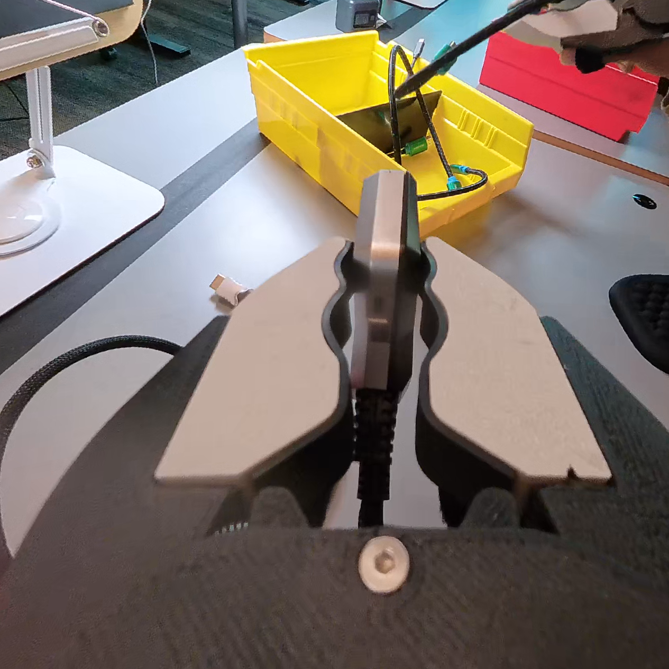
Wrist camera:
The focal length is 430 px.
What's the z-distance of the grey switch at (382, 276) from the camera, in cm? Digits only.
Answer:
11.0
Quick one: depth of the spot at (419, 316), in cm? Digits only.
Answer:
36.5
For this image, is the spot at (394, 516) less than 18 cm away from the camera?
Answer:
No
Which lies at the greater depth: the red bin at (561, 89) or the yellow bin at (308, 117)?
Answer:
red bin
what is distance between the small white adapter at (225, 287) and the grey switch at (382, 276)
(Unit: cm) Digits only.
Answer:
29.3
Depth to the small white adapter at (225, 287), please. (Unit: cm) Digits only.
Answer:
38.3
